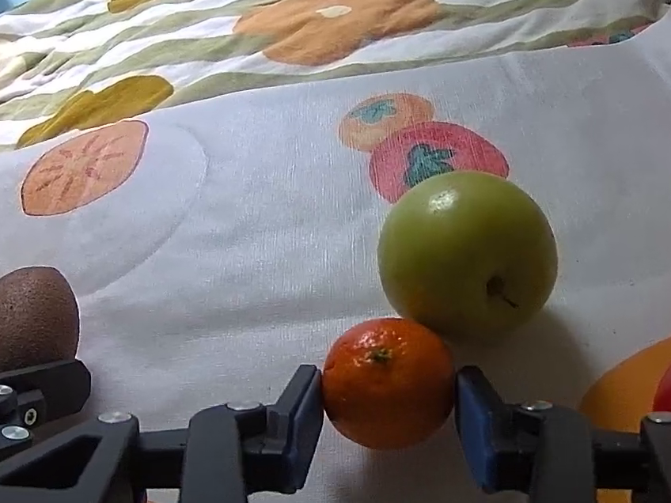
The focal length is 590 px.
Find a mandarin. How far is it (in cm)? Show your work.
Location: (387, 382)
Endpoints: (388, 317), (388, 450)
Apparent size = 450 − 317 = 133 px
True size ≈ 3.2 cm
Distance = focal length × true size ÷ apparent size = 590 × 3.2 ÷ 133 = 14.2 cm
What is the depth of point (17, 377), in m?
0.147
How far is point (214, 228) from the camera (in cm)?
24.5
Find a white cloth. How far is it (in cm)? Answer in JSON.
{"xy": [255, 244], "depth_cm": 23.4}
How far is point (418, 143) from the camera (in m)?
0.267
